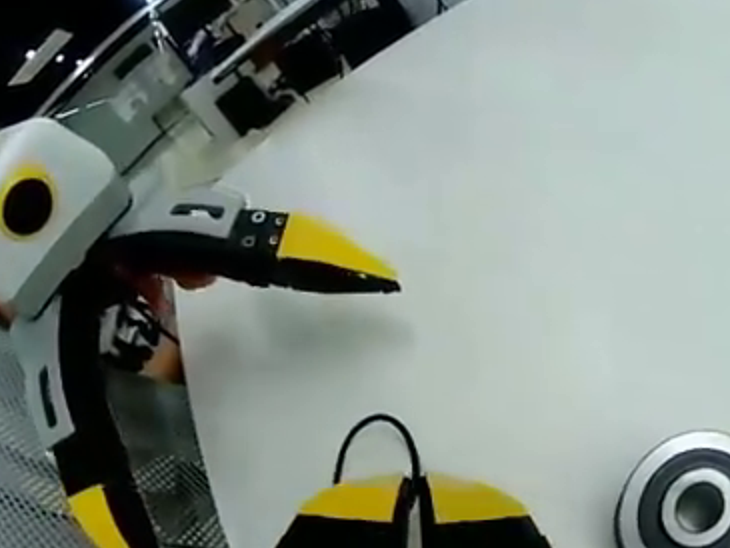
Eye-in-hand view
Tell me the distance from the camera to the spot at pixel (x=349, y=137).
353 mm

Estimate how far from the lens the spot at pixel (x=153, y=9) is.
3875 mm

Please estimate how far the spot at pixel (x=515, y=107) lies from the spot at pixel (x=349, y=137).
152 mm

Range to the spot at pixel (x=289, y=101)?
3405 mm

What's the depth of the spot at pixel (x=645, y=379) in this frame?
109 mm

